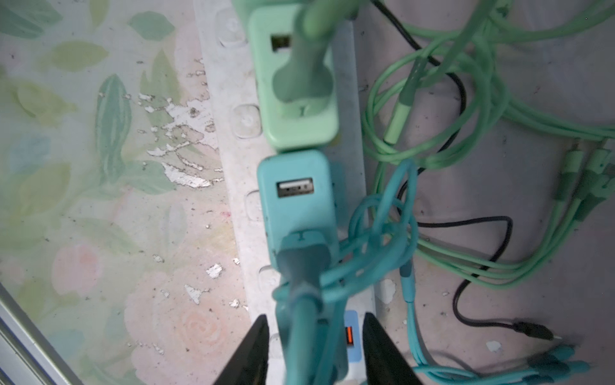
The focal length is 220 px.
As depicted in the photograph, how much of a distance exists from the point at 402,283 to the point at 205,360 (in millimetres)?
165

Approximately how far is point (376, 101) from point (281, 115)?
0.097 meters

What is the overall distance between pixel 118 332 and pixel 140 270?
0.177ft

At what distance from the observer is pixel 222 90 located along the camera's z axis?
10.4 cm

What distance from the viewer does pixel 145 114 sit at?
0.468 feet

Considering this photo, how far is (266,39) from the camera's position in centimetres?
6.4

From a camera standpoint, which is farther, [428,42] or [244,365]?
[428,42]

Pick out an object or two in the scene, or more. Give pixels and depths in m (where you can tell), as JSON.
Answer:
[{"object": "black cable", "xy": [504, 245]}, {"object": "white power strip", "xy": [233, 140], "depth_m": 0.107}, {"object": "blurred teal plug", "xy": [309, 347]}]

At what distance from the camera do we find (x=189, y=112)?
14.2 centimetres

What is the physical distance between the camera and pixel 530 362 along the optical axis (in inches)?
6.86

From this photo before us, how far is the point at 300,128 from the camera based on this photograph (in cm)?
6.9

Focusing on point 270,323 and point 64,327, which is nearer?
point 270,323

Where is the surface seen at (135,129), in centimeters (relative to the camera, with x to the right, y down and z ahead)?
(-11.8, -4.5, 14.4)

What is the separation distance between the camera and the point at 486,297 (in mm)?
165

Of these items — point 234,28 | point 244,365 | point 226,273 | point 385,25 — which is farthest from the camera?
point 226,273

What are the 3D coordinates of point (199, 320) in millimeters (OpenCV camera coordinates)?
(-87, 86, 167)

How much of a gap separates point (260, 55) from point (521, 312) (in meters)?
0.238

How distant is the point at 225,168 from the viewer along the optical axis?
10.9 cm
